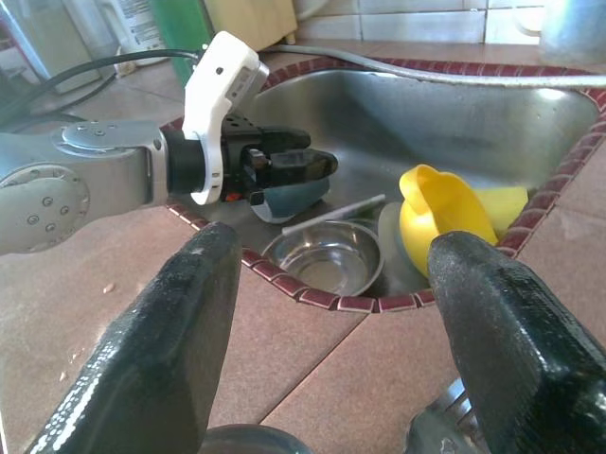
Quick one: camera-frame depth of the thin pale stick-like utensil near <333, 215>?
About 0.516 meters

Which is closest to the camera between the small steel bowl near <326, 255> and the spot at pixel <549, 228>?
The spot at pixel <549, 228>

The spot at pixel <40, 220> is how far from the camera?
About 0.201 meters

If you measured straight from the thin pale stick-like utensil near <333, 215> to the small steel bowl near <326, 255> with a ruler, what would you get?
About 0.083 meters

